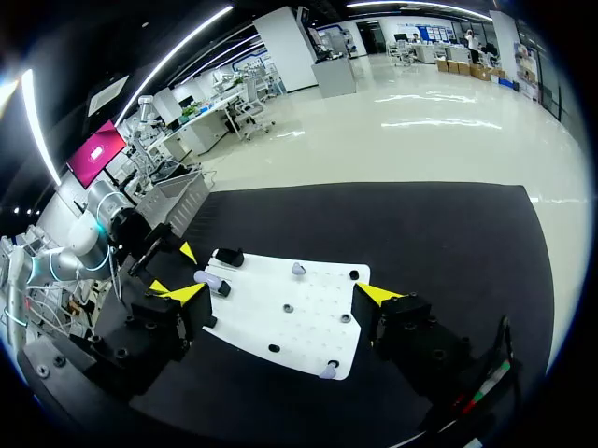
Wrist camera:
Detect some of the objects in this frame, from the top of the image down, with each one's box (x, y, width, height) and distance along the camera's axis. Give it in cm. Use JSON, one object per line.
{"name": "white office chair", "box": [235, 78, 41, 63], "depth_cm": 284.7}
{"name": "white desk", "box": [146, 92, 95, 69], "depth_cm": 347.3}
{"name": "gray plastic crate", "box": [136, 173, 73, 64], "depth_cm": 46.1}
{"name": "black plastic part", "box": [215, 248, 29, 19], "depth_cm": 32.3}
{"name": "white perforated board", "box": [205, 251, 165, 129], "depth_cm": 25.1}
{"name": "black plastic part", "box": [218, 280, 13, 17], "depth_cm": 28.8}

